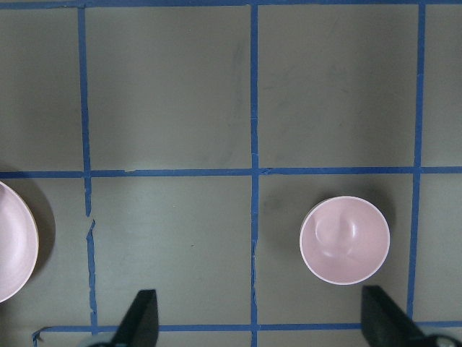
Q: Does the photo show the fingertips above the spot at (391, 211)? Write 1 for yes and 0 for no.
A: 0
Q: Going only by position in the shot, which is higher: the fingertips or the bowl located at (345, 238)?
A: the bowl located at (345, 238)
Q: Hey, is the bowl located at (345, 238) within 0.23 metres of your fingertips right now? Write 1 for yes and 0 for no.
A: 0
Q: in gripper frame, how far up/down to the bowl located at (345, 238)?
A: 0.070 metres down
